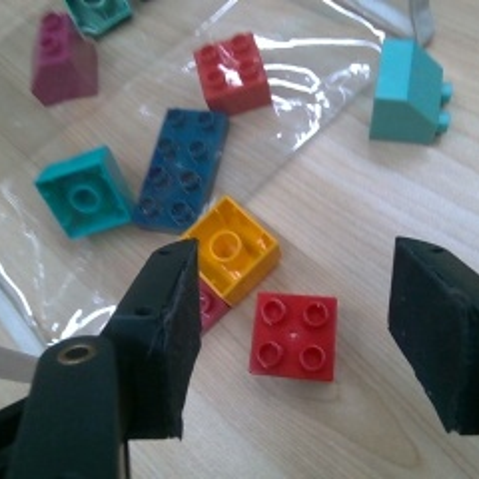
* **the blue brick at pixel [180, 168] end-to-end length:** 6.3 cm
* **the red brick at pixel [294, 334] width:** 3.1 cm
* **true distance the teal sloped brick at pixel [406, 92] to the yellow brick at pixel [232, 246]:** 9.6 cm
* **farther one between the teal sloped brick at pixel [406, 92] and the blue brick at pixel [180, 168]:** The blue brick
